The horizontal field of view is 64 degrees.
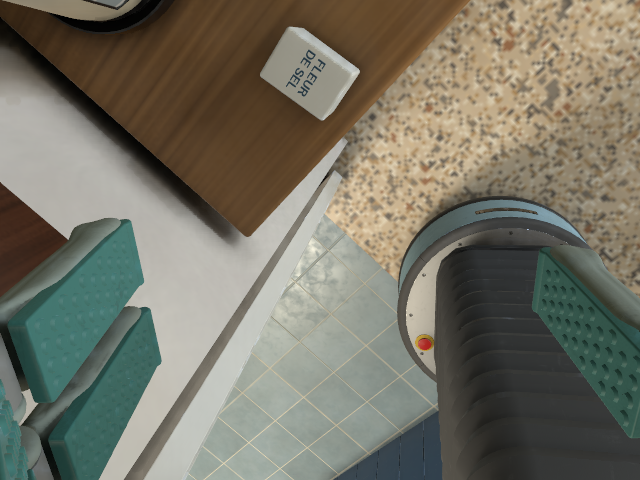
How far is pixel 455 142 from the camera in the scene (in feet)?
4.395

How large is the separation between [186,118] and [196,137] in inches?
0.86

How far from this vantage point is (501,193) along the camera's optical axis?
1.366m

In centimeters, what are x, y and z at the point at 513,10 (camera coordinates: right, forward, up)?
(45.5, 121.0, 53.9)

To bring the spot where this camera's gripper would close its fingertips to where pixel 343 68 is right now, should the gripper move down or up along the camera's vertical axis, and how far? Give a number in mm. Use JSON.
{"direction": "up", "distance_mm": 162}

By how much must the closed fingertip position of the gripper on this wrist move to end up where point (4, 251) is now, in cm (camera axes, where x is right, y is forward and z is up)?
(-14.0, 8.9, 1.0)

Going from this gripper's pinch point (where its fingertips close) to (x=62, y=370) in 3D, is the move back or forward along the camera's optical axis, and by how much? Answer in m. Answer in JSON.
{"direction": "back", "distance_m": 0.034}

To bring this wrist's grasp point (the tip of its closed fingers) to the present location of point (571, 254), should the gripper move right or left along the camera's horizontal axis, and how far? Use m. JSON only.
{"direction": "right", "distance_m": 0.056}

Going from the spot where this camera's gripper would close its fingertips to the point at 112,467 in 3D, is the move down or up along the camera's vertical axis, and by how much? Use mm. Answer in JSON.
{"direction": "down", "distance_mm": 126}

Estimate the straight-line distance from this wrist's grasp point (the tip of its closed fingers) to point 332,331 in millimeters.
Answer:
1498

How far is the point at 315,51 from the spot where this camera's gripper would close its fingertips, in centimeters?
35.5

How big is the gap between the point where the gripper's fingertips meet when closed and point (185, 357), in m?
0.326

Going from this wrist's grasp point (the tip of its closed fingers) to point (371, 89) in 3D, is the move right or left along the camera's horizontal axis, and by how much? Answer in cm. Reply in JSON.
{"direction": "right", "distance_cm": 4.5}

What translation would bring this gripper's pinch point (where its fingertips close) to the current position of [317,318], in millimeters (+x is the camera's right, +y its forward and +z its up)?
(-13, 1466, -228)

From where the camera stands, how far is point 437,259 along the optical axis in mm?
1206

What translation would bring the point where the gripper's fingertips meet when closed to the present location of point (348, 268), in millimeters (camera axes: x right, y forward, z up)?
(79, 1387, -69)

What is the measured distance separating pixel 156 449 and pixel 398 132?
106.7 cm

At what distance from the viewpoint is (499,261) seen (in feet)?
3.579

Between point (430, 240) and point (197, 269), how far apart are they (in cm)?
82.1

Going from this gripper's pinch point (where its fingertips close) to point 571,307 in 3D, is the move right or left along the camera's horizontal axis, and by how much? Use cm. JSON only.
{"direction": "right", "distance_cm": 5.2}
